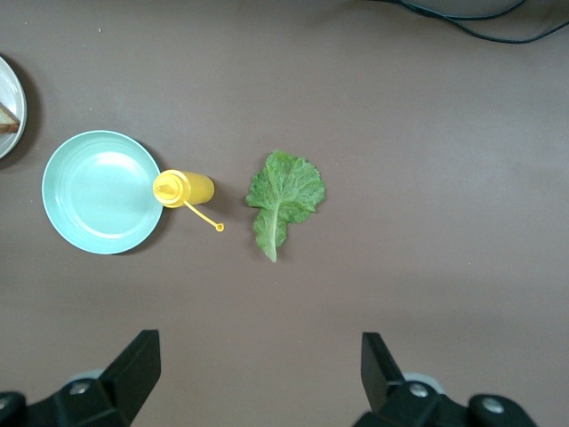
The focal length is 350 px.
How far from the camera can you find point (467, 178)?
564 millimetres

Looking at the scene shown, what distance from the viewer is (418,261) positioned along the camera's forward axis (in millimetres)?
576

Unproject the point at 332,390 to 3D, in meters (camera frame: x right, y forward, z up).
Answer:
(0.079, 0.597, -0.306)

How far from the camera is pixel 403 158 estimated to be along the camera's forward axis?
563mm

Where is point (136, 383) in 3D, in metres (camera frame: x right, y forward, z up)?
(-0.056, 0.127, -0.063)

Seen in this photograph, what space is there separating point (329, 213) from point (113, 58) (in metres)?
0.436

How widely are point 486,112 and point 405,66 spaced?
5.99 inches

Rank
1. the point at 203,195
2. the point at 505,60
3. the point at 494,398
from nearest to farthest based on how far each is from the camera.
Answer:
the point at 494,398, the point at 203,195, the point at 505,60

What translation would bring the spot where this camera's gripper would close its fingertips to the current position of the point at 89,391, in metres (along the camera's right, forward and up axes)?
(-0.050, -0.059, 0.005)

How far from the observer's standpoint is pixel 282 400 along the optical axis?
600 millimetres

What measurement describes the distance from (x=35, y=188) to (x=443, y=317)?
28.60 inches

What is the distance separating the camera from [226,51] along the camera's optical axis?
0.554 meters

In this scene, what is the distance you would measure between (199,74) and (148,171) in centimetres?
17.9

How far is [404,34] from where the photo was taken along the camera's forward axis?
1.798ft

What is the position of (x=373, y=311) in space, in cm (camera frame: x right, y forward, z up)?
(14.8, 58.4, -16.5)

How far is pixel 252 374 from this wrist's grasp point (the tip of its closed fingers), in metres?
0.488

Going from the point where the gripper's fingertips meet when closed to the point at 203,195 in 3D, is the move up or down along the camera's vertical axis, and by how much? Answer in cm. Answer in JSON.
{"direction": "up", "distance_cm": 8.8}

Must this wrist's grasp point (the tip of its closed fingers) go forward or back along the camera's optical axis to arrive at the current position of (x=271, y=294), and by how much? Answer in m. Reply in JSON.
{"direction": "forward", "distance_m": 0.421}

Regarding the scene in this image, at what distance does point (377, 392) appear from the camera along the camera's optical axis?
0.122 m

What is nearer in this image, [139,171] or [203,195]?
[203,195]

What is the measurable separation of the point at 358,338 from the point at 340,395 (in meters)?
0.108

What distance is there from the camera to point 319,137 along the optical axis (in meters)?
0.563

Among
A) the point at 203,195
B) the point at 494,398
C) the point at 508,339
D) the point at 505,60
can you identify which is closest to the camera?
the point at 494,398

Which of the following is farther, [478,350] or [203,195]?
[478,350]

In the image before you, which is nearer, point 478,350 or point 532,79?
point 532,79

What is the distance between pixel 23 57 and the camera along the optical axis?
22.01 inches

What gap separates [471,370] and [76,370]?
27.21 inches
